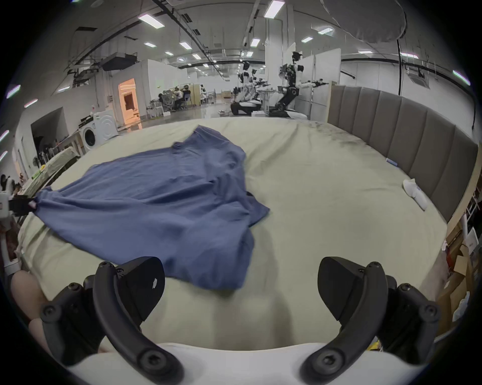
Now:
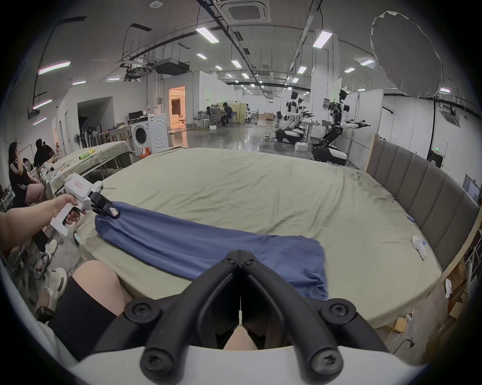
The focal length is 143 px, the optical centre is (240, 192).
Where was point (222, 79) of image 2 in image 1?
[173, 64]
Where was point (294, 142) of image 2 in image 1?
[250, 112]
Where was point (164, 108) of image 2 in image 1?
[115, 106]
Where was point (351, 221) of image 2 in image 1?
[307, 165]
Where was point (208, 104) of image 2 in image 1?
[160, 91]
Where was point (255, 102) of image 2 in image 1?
[211, 83]
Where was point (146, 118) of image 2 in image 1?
[92, 118]
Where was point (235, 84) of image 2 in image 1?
[188, 67]
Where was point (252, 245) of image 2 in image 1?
[124, 218]
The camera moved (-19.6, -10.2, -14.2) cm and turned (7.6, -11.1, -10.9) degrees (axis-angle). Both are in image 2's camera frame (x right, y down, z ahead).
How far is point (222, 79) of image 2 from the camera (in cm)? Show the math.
Same point in image 1: (173, 64)
Lens distortion: too large to triangulate
Estimated depth: about 679.5 cm
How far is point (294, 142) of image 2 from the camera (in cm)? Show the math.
Same point in image 1: (250, 112)
Lens distortion: too large to triangulate
Estimated depth: about 385.0 cm
